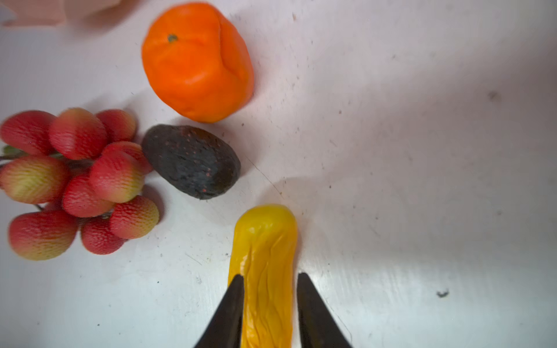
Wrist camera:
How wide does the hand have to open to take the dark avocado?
Approximately 4.5 cm.
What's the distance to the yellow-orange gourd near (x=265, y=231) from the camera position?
Approximately 13.2 cm.
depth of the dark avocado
Approximately 13.8 cm.
